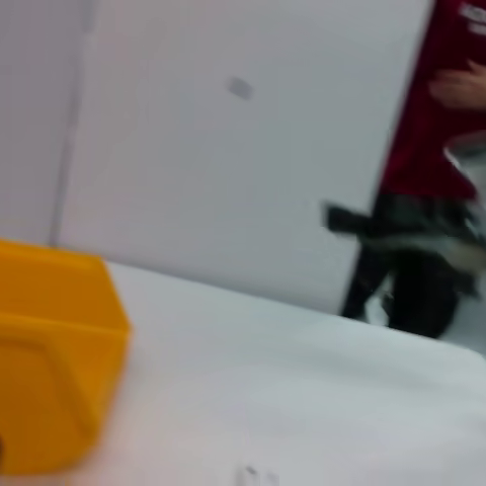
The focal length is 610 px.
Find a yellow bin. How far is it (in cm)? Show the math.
Position in the image: (64, 323)
Opposite edges: (64, 251), (64, 467)
Apparent size = 467 - 251 = 216 px
Physical size ~ 16.8 cm
Distance = focal length * physical size / apparent size = 610 * 16.8 / 216 = 47.4 cm
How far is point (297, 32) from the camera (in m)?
0.767
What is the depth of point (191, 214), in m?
0.824
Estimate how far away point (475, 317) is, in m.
2.109
